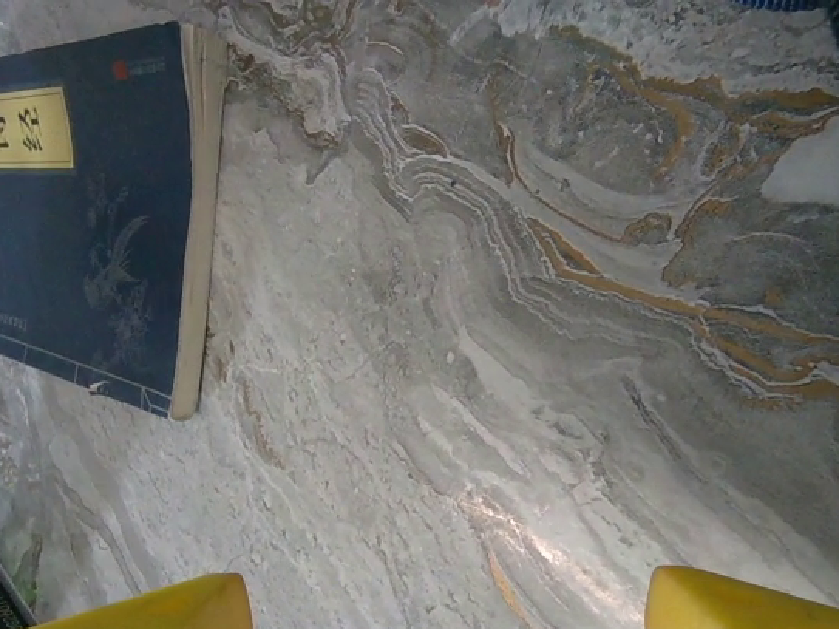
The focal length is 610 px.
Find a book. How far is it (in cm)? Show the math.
Location: (85, 217)
Endpoints: (65, 379), (88, 38)
Size in the image = √((88 - 65)² + (379 - 38)²) = 342 px
Actual size ≈ 13.3 cm
Distance from the camera = focal length × actual size / size in the image = 610 × 13.3 / 342 = 23.7 cm
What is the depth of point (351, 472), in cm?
17.6
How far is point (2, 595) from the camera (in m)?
0.315
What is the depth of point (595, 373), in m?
0.134
